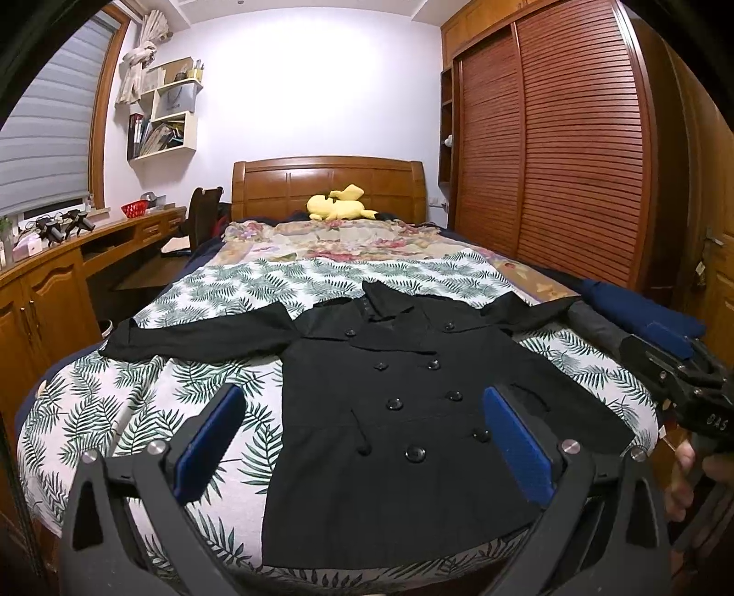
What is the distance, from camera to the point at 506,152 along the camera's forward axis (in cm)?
118.2

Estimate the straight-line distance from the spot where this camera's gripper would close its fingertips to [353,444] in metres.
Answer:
0.21

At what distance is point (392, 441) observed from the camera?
304 millimetres

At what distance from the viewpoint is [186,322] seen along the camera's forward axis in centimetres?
59.0

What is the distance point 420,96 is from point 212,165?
1745mm

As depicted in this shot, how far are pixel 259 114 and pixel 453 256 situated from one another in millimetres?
1767

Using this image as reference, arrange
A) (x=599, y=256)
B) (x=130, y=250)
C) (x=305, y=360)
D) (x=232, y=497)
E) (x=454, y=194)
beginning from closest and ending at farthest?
1. (x=232, y=497)
2. (x=305, y=360)
3. (x=599, y=256)
4. (x=130, y=250)
5. (x=454, y=194)

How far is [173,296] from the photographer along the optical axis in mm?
732

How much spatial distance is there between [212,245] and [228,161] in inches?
35.60

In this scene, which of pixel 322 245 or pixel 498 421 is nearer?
pixel 498 421

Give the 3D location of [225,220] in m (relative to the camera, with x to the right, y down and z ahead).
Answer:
(-0.922, -0.558, 1.647)

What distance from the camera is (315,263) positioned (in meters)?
1.04

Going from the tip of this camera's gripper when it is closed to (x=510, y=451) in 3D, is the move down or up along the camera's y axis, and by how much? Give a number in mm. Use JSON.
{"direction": "down", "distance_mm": 18}

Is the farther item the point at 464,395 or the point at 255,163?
the point at 255,163

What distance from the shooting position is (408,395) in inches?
15.44

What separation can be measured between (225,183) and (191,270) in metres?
1.16

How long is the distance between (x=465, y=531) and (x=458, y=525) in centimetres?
1.0

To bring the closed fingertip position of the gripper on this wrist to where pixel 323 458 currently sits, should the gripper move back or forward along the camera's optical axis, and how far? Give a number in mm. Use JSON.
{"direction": "forward", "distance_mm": 143}

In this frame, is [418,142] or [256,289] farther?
[418,142]

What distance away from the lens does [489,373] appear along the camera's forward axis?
430mm

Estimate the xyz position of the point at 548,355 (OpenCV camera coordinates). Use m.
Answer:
(0.388, 0.107, 0.495)

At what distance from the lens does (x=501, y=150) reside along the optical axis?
1.22m

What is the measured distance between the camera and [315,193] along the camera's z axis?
187.9 cm

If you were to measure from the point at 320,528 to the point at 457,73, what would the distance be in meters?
2.28

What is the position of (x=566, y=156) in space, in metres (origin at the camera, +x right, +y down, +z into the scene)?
(0.811, -0.595, 0.792)

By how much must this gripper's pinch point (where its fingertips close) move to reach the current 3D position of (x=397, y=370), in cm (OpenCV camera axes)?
(5.6, 7.4, 32.8)

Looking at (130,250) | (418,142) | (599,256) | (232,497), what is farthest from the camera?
(418,142)
